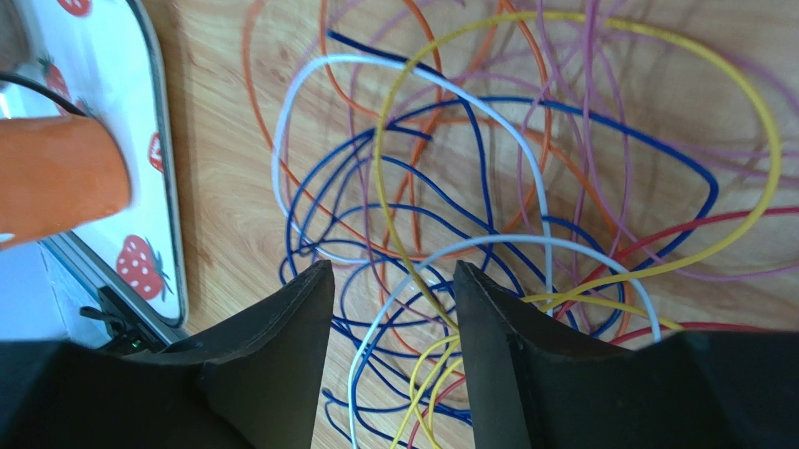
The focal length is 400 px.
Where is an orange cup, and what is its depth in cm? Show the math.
Location: (65, 183)
Edge pixels: (59, 117), (66, 230)
Size in the image = √((66 - 59)² + (230 - 117)²) = 113 px
Physical size ≈ 8.3 cm
Distance from the camera = focal length · physical size / size in the image = 400 · 8.3 / 113 = 29.4 cm
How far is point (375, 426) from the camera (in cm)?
24.3
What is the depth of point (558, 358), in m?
0.053
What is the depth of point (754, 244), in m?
0.108
